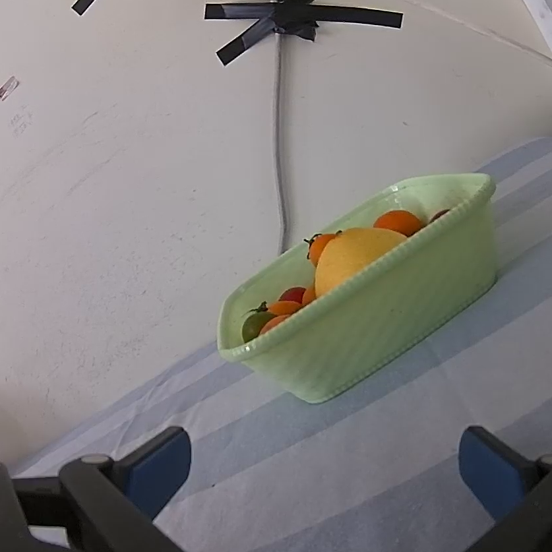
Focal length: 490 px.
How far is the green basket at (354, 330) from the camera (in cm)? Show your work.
True span ≈ 14.2 cm
Edges: (248, 366), (490, 205)
Apparent span = sqrt((490 - 248)^2 + (366 - 205)^2) = 291 px
Depth = focal length * true span / apparent span = 490 * 14.2 / 291 = 23.9 cm
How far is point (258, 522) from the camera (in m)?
0.201
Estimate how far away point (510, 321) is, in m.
0.218
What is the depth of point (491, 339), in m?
0.215
